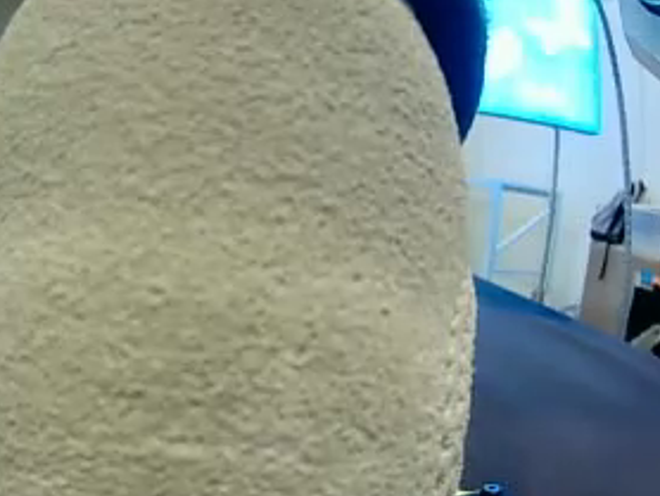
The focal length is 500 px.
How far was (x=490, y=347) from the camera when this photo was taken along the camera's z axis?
33.6 centimetres

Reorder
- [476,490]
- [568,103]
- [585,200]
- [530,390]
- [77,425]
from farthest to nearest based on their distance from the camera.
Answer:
[585,200] → [568,103] → [530,390] → [476,490] → [77,425]

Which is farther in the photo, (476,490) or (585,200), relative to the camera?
(585,200)

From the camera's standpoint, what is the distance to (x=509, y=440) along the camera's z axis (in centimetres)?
20.6

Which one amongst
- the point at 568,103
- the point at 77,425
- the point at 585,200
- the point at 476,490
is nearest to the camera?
the point at 77,425

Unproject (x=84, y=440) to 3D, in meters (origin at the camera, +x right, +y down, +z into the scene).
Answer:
(-0.021, 0.017, 0.038)

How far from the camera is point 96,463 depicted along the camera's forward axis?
37 mm

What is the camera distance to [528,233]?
3281mm

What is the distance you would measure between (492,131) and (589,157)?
0.729 meters

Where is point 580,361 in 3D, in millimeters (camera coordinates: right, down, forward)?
(188, 76, 328)

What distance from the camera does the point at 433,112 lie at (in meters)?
0.059

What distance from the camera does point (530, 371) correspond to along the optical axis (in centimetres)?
29.8

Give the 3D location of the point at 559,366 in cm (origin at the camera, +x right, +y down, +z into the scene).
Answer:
(16.2, 7.5, 31.4)

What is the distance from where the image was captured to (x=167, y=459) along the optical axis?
3.9cm

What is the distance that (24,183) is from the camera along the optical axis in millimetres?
42

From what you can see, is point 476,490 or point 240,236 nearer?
point 240,236

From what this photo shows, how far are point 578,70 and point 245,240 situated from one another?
7.383 feet

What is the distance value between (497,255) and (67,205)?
359.5 cm

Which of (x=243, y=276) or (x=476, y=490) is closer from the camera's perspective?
(x=243, y=276)

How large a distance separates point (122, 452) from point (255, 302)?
0.058ft

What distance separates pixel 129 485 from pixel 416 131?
47 mm

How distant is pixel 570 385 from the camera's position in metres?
0.279
